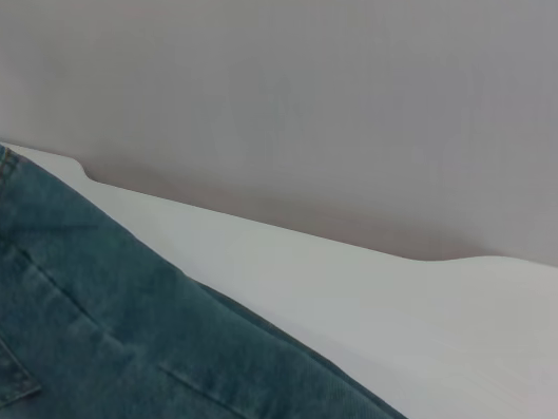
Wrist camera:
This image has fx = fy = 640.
**Question:** How far away does point (x=266, y=302) sit from the point where this was shot? Give it in centimeters. Leave out the unit.
**Answer:** 40.4

**Question:** How far away does point (x=499, y=289) sit from the point where this was shot? Give it in centimeters. Leave out the unit.
**Answer:** 38.5

**Question:** How far away does point (x=156, y=178) sit from the point where this was shot? Give it in centimeters. Leave out the unit.
**Answer:** 54.7

**Question:** How far away does point (x=363, y=17) sit from the point where this was shot? Give it in centimeters. Leave out the unit.
**Answer:** 35.6

**Question:** How far away does point (x=556, y=68) sit from the point where this was shot? Give it in centimeters. Leave out the unit.
**Answer:** 32.2

**Question:** How far away does point (x=412, y=366) sit from the point where this was shot? Give it in centimeters. Leave out the unit.
**Answer:** 34.6

**Question:** Checking: how far is point (x=399, y=100) from my camera right now? Give it in centimeters. Leave out the unit.
**Answer:** 37.7

**Question:** Tell me the distance between point (x=399, y=100) and point (x=363, y=17). Give it in centimeters. Leave out the unit.
**Answer:** 5.3

